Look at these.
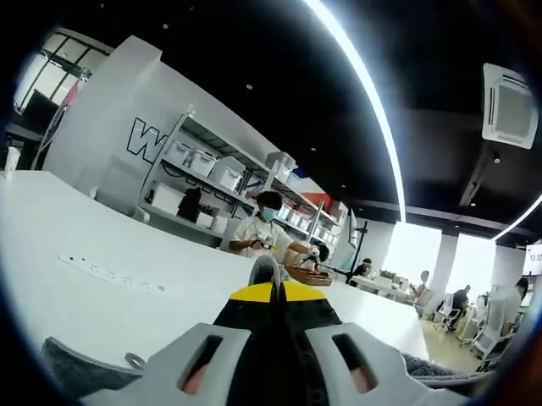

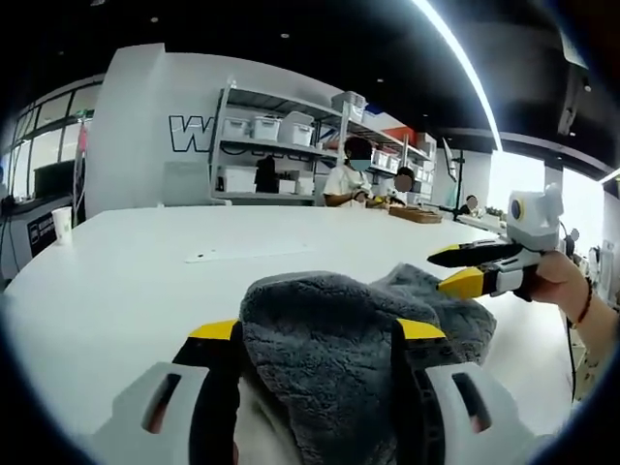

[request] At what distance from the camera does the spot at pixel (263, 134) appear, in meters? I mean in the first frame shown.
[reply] 3.26 meters
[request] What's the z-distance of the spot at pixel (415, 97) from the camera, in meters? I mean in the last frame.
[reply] 2.80 meters
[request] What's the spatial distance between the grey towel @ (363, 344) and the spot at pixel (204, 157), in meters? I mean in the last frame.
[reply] 2.61 meters
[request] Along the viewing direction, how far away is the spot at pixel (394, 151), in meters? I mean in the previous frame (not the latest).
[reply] 2.00 meters
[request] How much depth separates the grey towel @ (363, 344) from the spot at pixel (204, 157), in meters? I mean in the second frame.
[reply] 2.00 meters
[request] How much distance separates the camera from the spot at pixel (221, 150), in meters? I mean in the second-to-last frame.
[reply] 2.52 meters
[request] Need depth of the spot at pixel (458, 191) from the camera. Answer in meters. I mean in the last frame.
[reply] 1.67 meters
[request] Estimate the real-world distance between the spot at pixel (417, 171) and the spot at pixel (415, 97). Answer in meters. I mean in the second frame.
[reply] 1.54 meters
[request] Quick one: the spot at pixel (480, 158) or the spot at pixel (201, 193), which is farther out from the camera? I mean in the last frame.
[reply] The spot at pixel (480, 158)
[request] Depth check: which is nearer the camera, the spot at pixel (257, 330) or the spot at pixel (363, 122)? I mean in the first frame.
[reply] The spot at pixel (257, 330)
